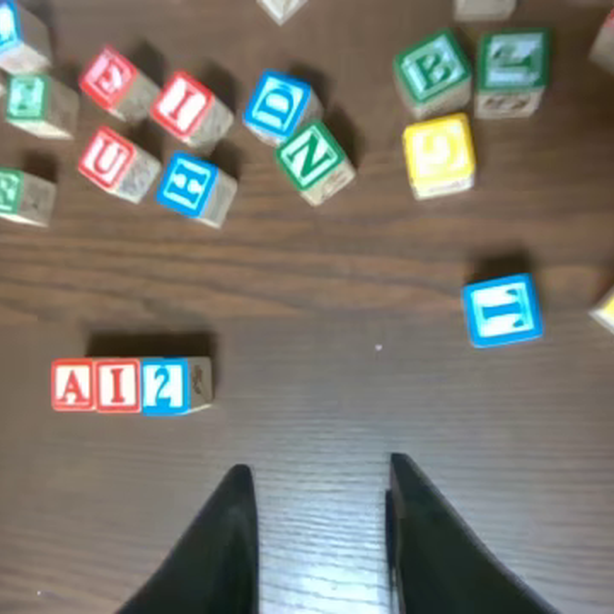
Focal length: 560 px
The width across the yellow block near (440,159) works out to 0.031 m.
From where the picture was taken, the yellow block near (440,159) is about 0.269 m away.
